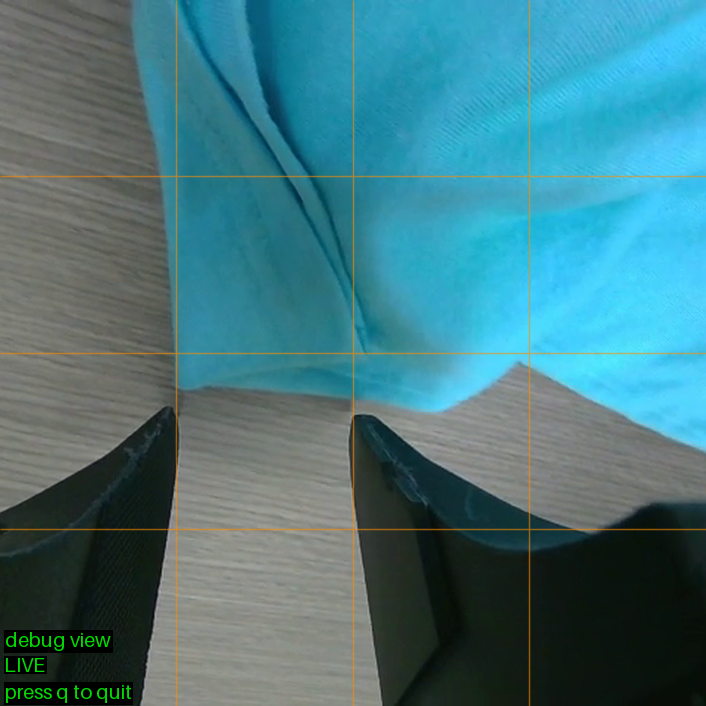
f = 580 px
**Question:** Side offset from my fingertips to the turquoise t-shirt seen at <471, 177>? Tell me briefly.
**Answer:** Roughly 4.0cm to the right.

